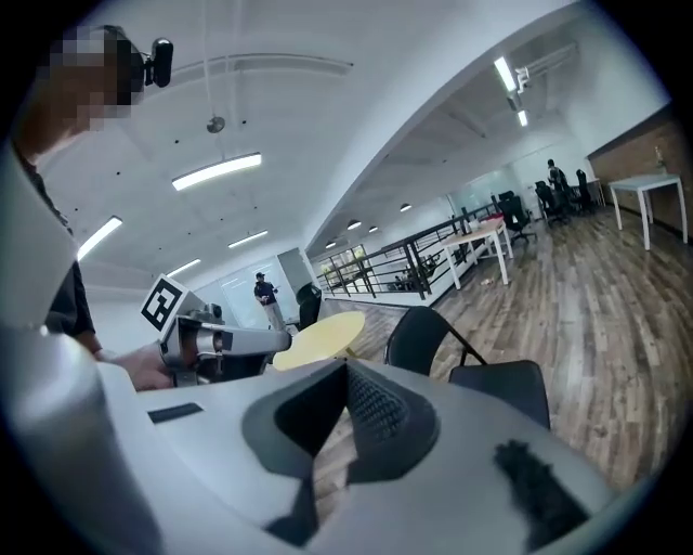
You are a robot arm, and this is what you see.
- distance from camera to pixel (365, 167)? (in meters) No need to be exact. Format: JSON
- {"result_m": 2.00}
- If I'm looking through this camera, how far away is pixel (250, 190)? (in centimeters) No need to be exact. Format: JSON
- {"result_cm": 340}
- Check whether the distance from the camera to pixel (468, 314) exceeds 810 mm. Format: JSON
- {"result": true}
